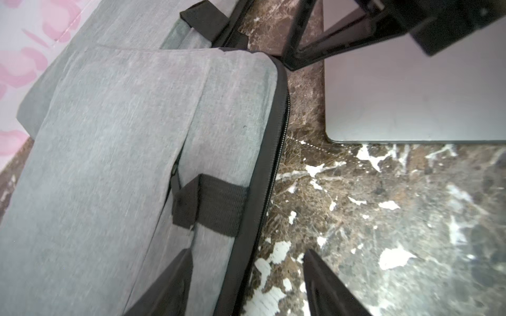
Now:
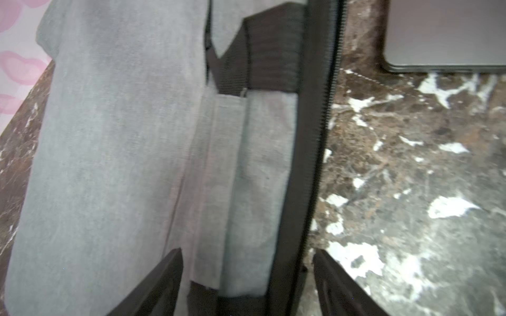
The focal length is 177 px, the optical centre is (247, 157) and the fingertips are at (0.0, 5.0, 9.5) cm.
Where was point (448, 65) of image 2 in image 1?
[373, 140]
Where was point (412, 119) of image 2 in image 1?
[355, 182]
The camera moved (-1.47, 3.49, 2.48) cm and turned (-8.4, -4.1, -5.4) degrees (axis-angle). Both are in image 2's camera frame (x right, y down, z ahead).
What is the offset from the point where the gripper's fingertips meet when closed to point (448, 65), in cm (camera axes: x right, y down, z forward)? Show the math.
Match in image 1: (373, 140)
Lens distortion: small
Corrected for the turn = (373, 140) rotated by (8.4, 4.1, 5.4) degrees = (399, 125)
Shift in y = 125 - 65 = 60 px
Pixels from centre = 125 - 157 = -32 px
Depth = (focal length * move down - pixels from centre * move ahead) / shift = (177 * 3.49 - (-32) * 2.48) / 60 = (617.73 - (-79.36)) / 60 = 697.09 / 60 = 11.6 cm
Right of the camera ≈ 13.2 cm
Down from the camera ≈ -5.7 cm
From the fingertips = (right, down, depth) - fingertips = (13.2, -5.7, 11.6) - (0.0, 5.0, 9.5) = (13.2, -10.7, 2.1) cm
Would closing now pinch that exact spot? no
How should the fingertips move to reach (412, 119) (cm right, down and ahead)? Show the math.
Match in image 1: (355, 182)
Lens distortion: small, but non-square pixels can throw off triangulation
Depth ≈ 13.5 cm
Right of the camera ≈ 12.6 cm
Down from the camera ≈ -2.7 cm
From the fingertips = (right, down, depth) - fingertips = (12.6, -2.7, 13.5) - (0.0, 5.0, 9.5) = (12.6, -7.7, 4.0) cm
Would closing now pinch that exact spot? no
